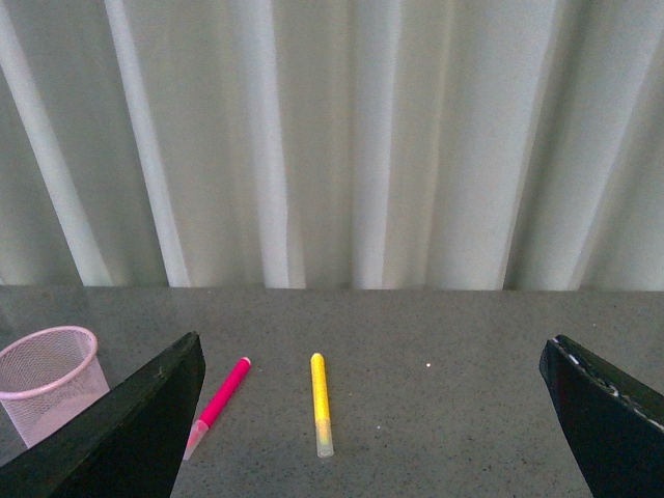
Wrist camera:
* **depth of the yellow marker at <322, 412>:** 424 mm
